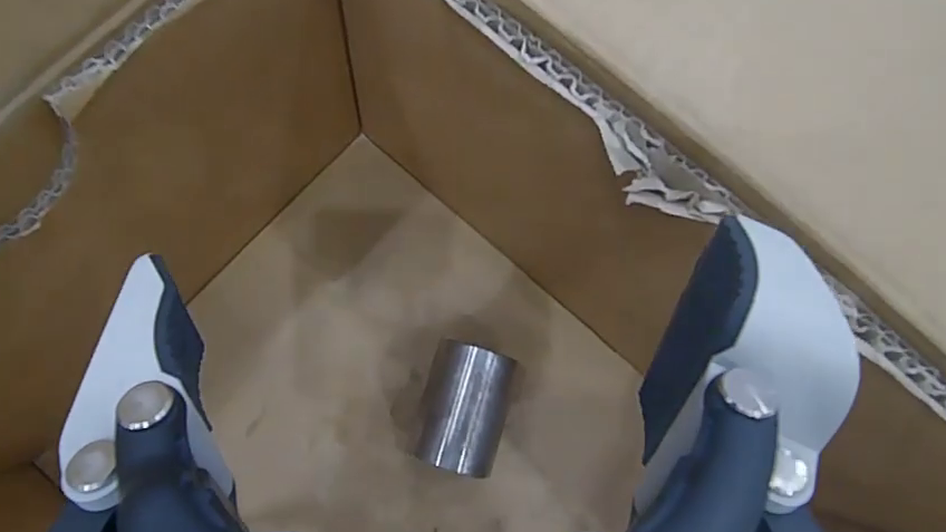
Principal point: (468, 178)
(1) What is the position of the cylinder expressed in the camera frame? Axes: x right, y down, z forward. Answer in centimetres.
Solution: (-0.1, 8.4, 22.3)
